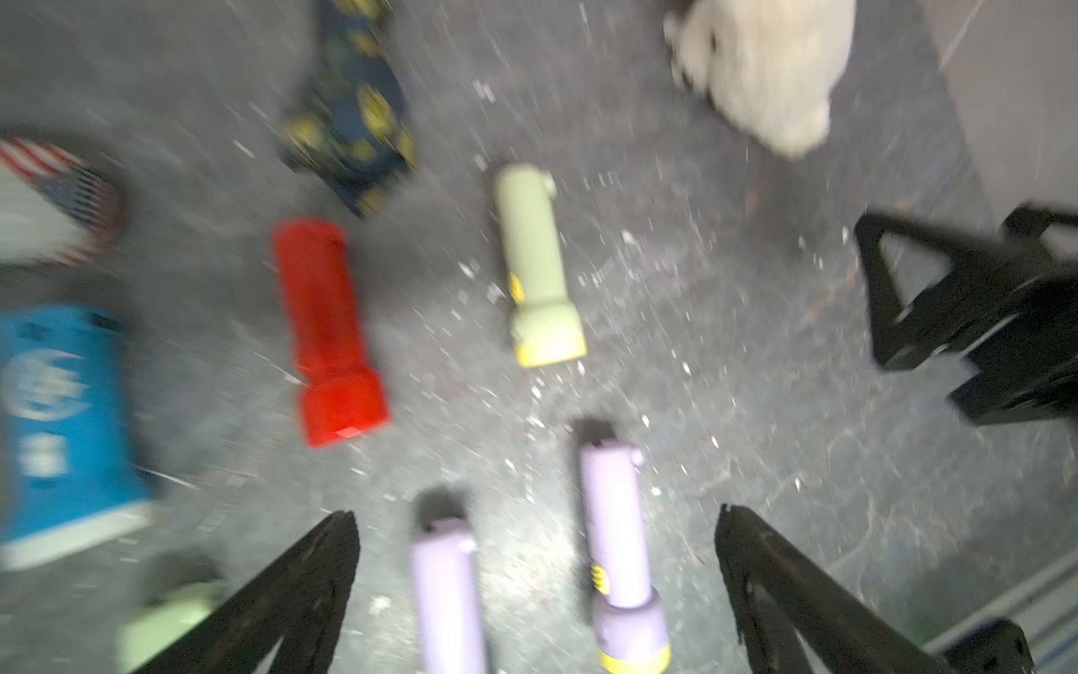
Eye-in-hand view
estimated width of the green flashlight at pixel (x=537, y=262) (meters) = 0.036
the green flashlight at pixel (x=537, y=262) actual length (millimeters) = 121
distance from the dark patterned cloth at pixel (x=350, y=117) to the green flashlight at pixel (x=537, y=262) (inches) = 5.2
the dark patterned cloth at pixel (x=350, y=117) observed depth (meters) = 0.218
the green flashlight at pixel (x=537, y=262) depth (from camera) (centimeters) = 23.0
